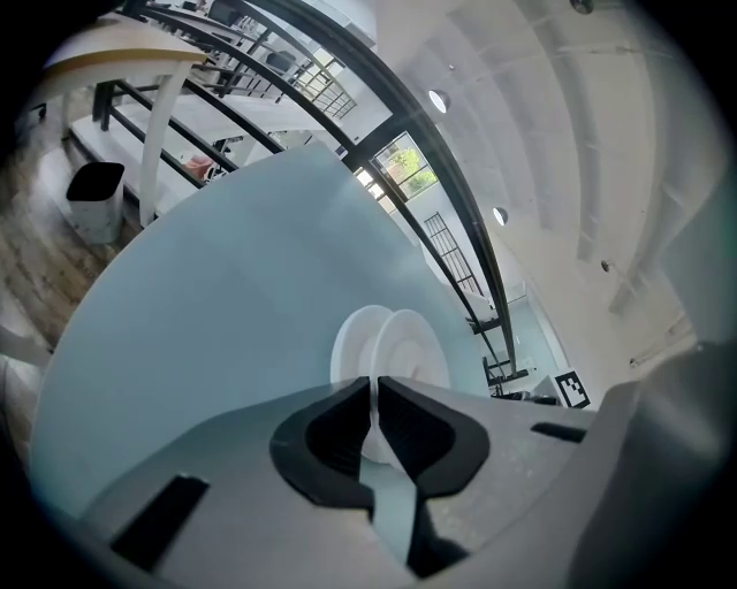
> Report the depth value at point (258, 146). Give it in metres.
2.381 metres
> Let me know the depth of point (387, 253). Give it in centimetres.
32.5 centimetres
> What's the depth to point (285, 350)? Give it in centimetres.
10.6 centimetres
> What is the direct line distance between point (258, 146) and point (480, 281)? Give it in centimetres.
625.2 centimetres
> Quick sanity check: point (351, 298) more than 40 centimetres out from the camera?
no
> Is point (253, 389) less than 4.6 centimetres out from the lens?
no
